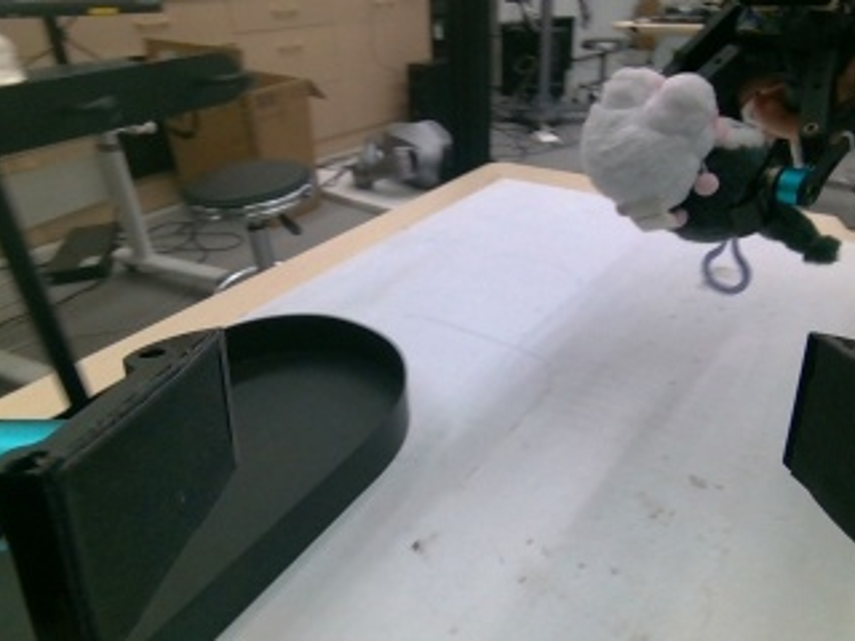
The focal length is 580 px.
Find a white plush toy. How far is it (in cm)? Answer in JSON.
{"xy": [653, 129], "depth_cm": 22.1}
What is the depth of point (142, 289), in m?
1.890
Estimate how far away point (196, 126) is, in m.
2.257
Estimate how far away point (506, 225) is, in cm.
59.7
